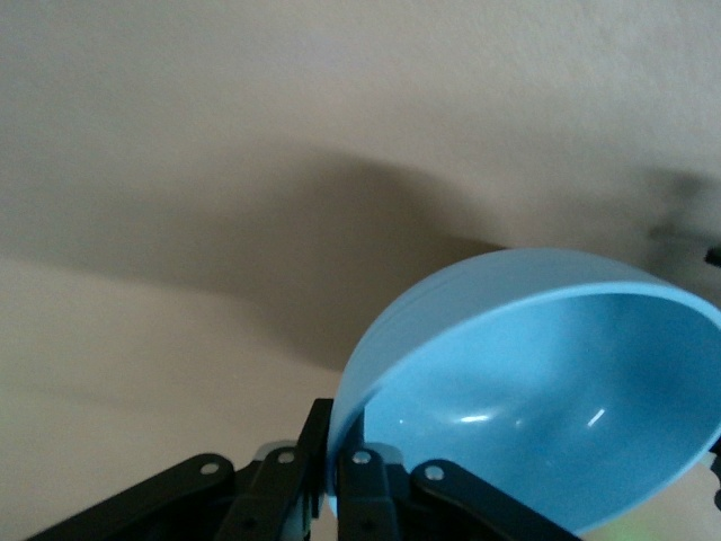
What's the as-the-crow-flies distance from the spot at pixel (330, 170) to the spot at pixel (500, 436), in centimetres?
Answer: Best guess: 14.5 centimetres.
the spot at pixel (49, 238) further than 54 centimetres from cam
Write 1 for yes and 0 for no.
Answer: 0
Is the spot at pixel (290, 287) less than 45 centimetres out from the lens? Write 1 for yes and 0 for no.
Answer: 1
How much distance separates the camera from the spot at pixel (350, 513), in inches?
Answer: Close to 3.5 inches.
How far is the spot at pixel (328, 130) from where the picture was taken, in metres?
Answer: 0.203 metres, roughly.
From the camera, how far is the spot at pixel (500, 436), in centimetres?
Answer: 19.0 centimetres, roughly.
